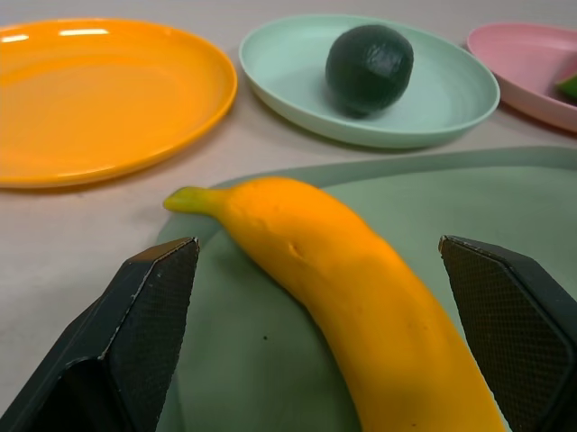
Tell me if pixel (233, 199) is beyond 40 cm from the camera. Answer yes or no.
no

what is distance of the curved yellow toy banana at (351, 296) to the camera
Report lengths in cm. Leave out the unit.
12.1

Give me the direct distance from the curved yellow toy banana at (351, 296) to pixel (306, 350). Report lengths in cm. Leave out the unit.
2.9

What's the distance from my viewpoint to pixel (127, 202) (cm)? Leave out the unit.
18.0

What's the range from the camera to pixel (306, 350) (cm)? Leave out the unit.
13.3

